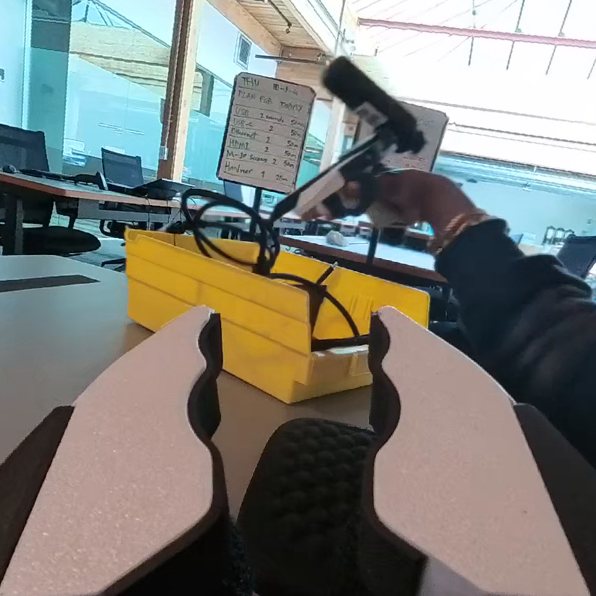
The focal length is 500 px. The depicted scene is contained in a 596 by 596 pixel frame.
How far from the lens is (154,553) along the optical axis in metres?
0.063

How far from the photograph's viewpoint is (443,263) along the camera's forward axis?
0.506 metres

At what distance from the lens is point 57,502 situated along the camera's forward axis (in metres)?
0.071

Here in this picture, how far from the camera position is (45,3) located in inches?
210.47

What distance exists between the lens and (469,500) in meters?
0.071
